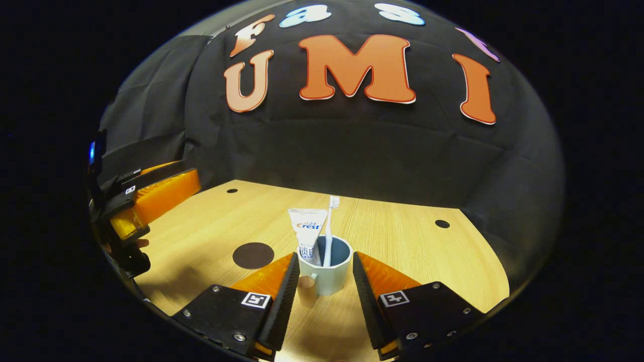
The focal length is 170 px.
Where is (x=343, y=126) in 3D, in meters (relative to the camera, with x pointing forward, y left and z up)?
(0.479, -0.066, 0.213)

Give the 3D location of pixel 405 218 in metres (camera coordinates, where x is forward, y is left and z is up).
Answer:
(0.450, -0.259, -0.118)

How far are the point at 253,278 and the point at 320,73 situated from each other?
0.575 m

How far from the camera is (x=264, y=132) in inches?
23.32

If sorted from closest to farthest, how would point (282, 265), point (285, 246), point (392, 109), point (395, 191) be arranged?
point (282, 265) → point (285, 246) → point (392, 109) → point (395, 191)

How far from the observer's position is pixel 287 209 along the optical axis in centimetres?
52.6

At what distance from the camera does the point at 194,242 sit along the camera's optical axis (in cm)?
30.7

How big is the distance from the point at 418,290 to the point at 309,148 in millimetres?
560

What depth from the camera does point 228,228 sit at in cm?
39.6

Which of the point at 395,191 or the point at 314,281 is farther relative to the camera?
the point at 395,191

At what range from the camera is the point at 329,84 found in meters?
0.415

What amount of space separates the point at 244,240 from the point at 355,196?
423mm

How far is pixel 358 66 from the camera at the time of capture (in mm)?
345

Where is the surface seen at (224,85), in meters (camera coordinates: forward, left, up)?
(0.516, 0.469, 0.541)

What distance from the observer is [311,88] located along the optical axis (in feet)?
1.442

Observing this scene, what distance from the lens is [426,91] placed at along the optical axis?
1.036 ft

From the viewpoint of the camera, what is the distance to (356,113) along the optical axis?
441 mm

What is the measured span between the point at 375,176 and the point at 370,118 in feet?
0.715

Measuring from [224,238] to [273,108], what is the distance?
0.520 meters

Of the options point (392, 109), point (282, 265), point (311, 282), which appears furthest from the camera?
point (392, 109)

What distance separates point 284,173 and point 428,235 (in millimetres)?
589

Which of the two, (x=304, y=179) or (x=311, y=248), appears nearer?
(x=311, y=248)

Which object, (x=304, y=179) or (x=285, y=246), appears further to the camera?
(x=304, y=179)
